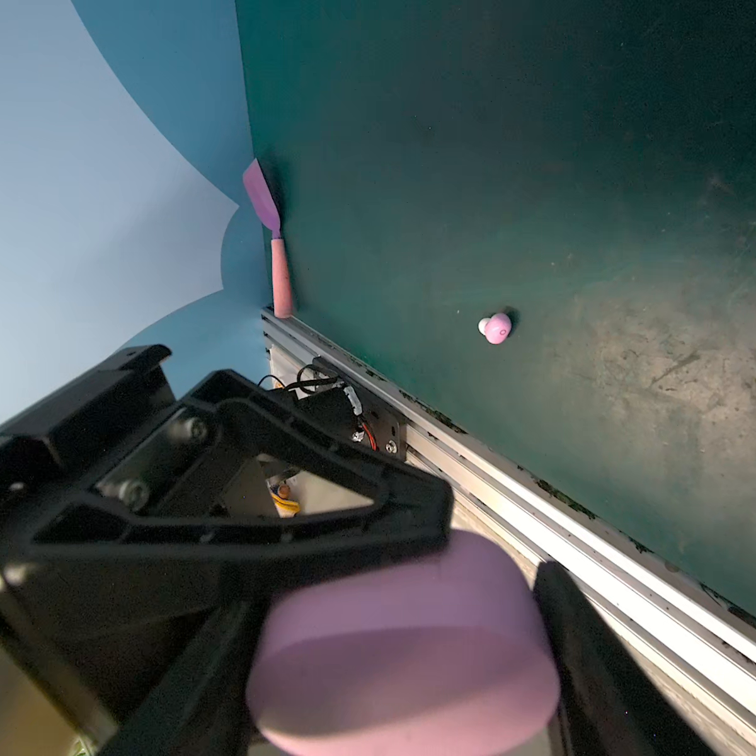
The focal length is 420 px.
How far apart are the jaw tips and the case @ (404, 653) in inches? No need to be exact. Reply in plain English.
Distance from the claw tips to the case @ (404, 653) is estimated at 1 in.
